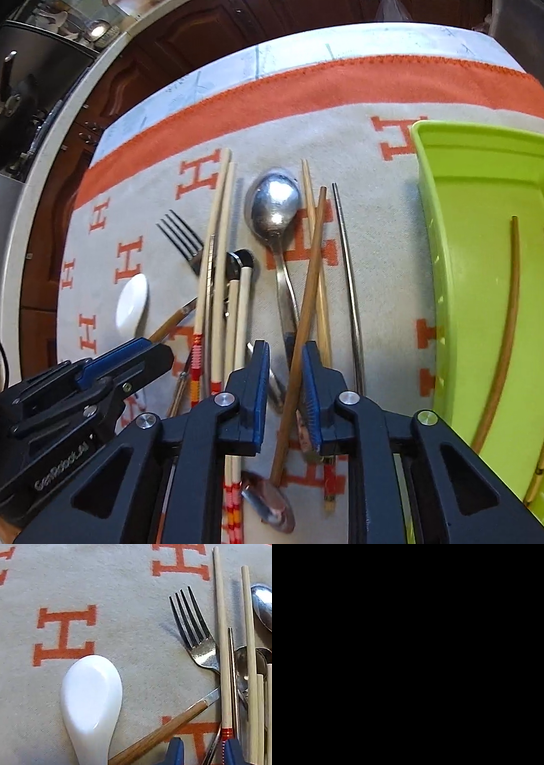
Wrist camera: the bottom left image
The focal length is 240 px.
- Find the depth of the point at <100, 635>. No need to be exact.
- 166 mm
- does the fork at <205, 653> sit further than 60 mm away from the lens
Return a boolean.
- true
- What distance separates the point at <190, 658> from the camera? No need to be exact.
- 161 mm
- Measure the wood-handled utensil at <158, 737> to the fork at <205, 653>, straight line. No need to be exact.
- 64 mm
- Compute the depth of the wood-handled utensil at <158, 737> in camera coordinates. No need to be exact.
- 142 mm
